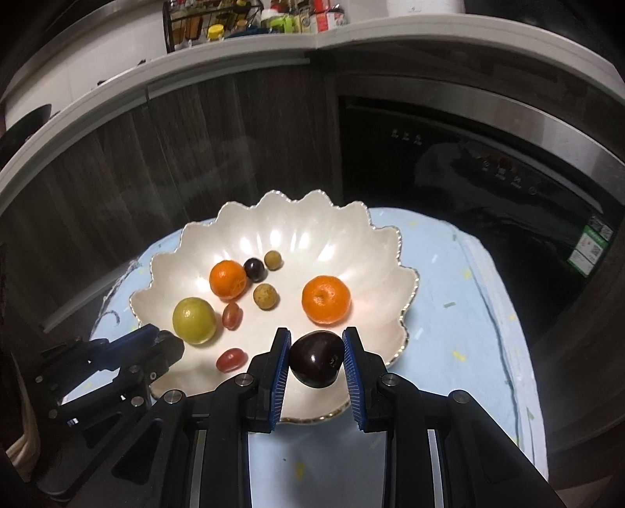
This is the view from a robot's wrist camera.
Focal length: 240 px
Before I pick it up, is the dark cherry at (315, 357) wider than 0.04 m?
A. No
B. Yes
A. No

Estimate how far from the lens the dark cherry at (315, 357) is.
A. 0.099 m
B. 0.193 m
A. 0.099 m

